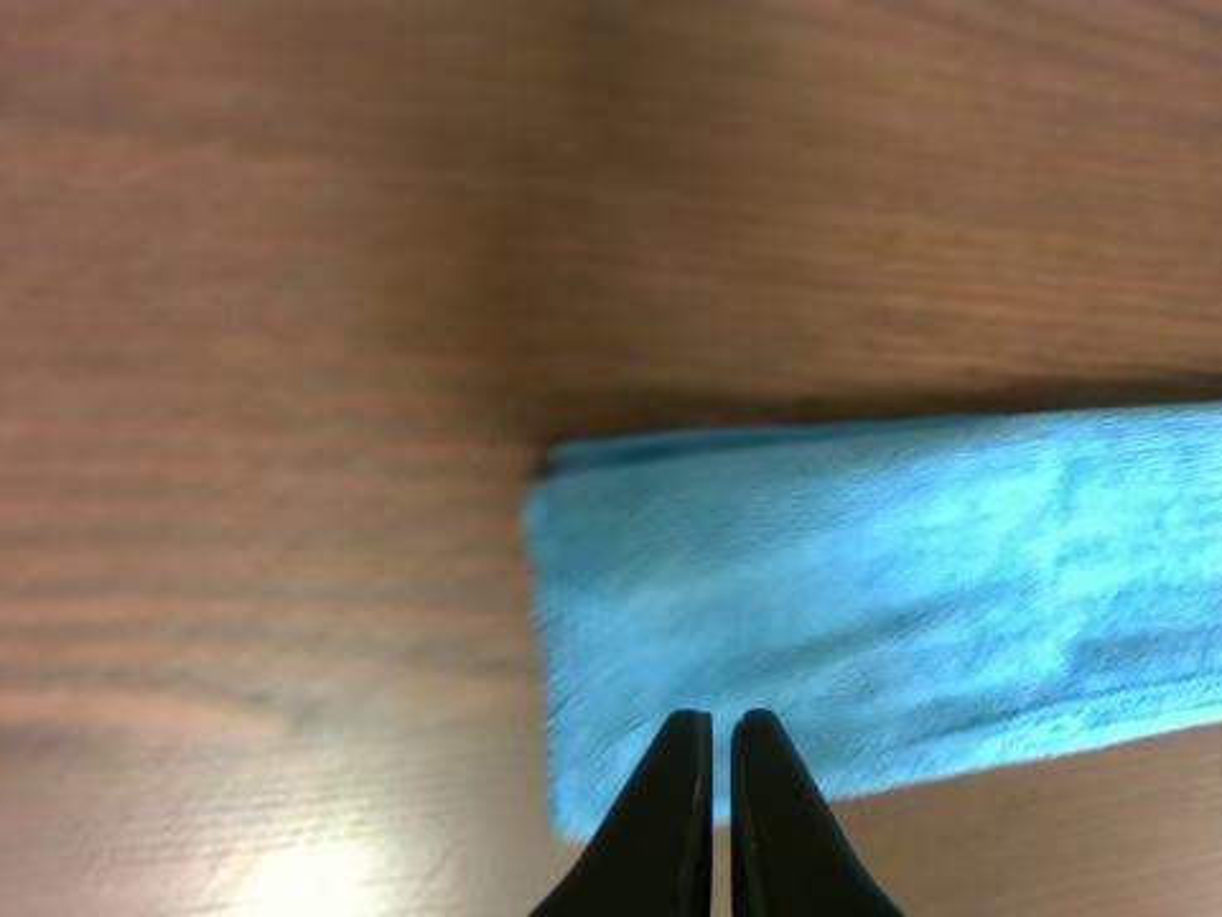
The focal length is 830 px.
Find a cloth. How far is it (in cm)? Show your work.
Position in the image: (996, 589)
Edges: (985, 418), (1018, 760)
Size in pixels = √((1018 - 985)² + (760 - 418)²) = 344 px
Physical size ≈ 10.2 cm
Distance = focal length × physical size / size in pixels = 830 × 10.2 / 344 = 24.6 cm
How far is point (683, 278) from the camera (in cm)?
23.0
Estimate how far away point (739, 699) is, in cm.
21.4
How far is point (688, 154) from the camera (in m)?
0.231
